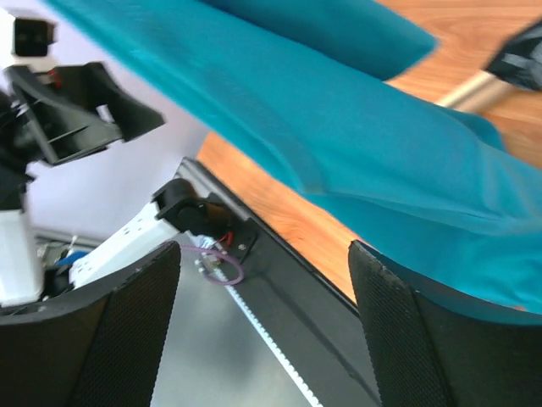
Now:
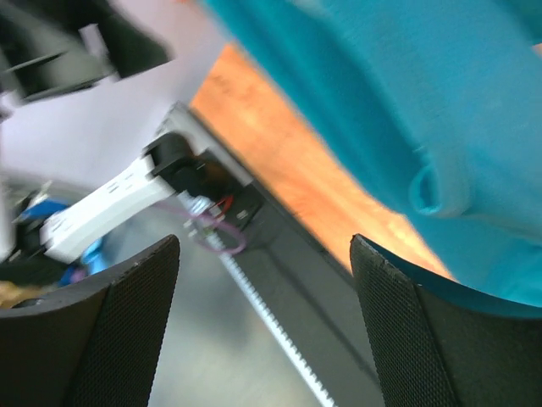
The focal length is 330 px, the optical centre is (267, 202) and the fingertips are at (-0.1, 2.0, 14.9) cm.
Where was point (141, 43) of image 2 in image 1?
[143, 113]
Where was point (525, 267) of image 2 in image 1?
[469, 254]
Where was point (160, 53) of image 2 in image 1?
[158, 119]
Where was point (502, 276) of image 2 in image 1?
[450, 268]
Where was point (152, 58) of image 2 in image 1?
[151, 124]
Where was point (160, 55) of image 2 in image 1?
[158, 121]
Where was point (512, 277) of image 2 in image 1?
[459, 268]
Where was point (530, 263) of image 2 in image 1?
[472, 250]
